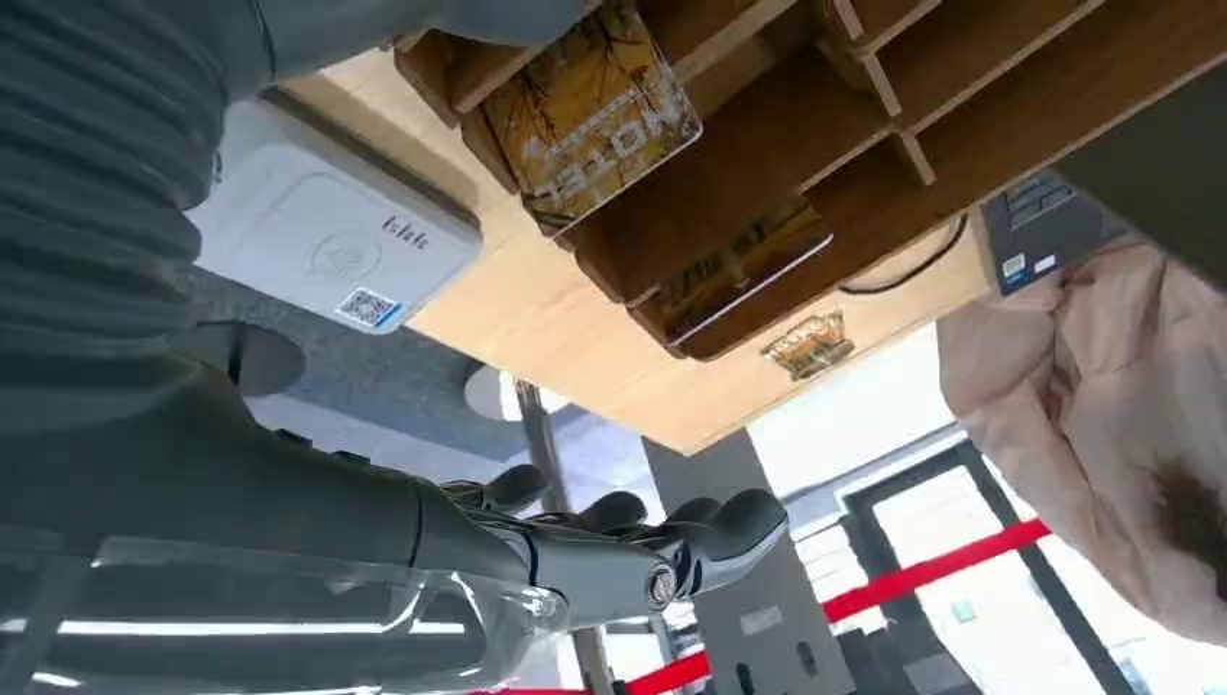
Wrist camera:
Work out how far the sensor is from the camera's viewpoint.
A) 6 cm
B) 16 cm
C) 27 cm
D) 10 cm
C)
I need the width of the sensor.
A) 11 cm
B) 18 cm
A)
